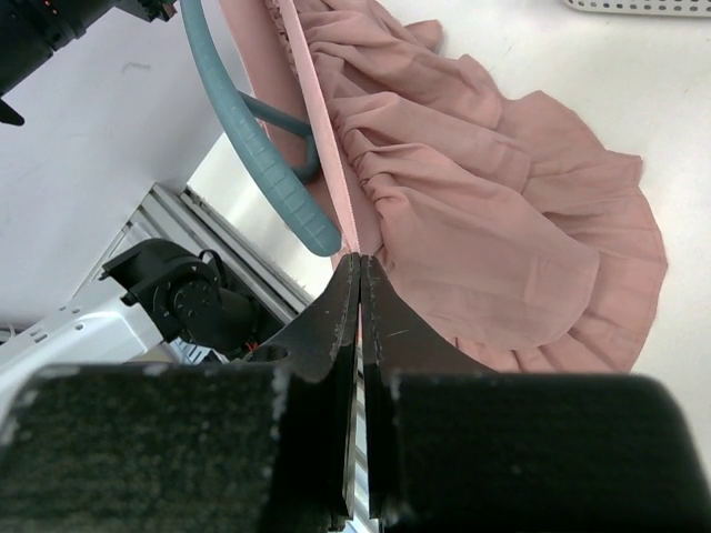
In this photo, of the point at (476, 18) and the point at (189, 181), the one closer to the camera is the point at (476, 18).
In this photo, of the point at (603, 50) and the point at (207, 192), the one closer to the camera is the point at (603, 50).
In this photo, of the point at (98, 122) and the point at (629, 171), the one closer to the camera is the point at (629, 171).
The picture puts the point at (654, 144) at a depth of 37.1cm.
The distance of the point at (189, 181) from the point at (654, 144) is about 58.3cm.
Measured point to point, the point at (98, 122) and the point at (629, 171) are 58.9cm apart.
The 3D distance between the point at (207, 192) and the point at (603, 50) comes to 50.4cm.
